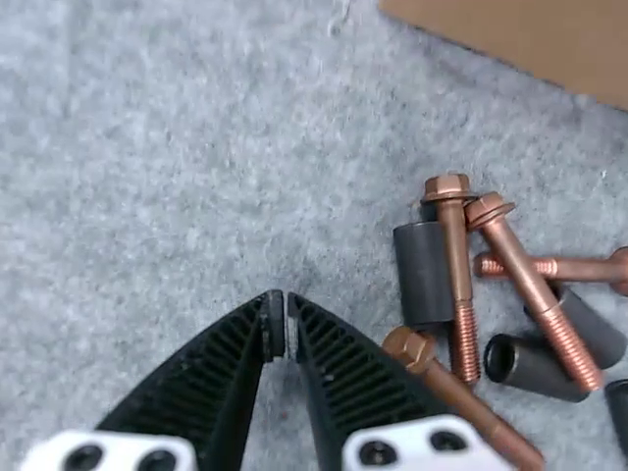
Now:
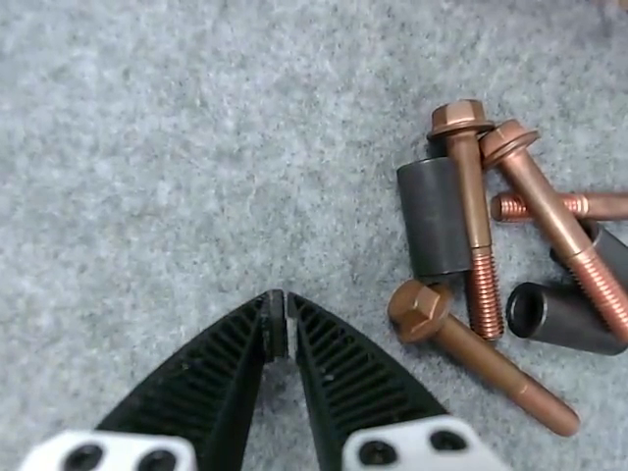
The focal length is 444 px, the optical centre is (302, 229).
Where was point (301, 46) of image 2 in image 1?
[317, 118]
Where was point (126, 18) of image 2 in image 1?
[172, 88]
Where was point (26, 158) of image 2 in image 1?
[79, 202]
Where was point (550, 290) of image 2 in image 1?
[523, 342]
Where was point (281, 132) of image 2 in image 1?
[296, 191]
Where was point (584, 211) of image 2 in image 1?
[553, 273]
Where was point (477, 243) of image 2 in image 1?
[460, 296]
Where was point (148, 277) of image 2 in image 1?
[175, 311]
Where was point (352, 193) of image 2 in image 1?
[354, 246]
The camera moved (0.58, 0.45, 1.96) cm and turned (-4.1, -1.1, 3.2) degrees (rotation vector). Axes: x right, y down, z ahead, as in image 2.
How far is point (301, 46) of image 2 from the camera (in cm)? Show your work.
Same point in image 1: (317, 118)
Lens distortion: small
Without the rotation = (317, 118) rotated by (4.1, 1.1, -3.2) degrees = (319, 83)
Parallax in y = 83 − 46 = 37 px
Pixels from centre = 83 − 229 = -146 px
Depth = (focal length × move down − pixels from centre × move ahead) ÷ parallax = (444 × 0.45 − (-146) × 1.96) ÷ 37 = (199.8 − (-286.16)) ÷ 37 = 485.96 ÷ 37 = 13.1 cm
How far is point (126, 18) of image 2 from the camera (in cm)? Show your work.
Same point in image 1: (172, 88)
Lens distortion: small
Without the rotation = (172, 88) rotated by (4.1, 1.1, -3.2) degrees = (169, 61)
Parallax in x = 169 − 126 = 43 px
Pixels from centre = 169 − 302 = -133 px
Depth = (focal length × move right − pixels from centre × move ahead) ÷ parallax = (444 × 0.58 − (-133) × 1.96) ÷ 43 = (257.52 − (-260.68)) ÷ 43 = 518.2 ÷ 43 = 12.1 cm
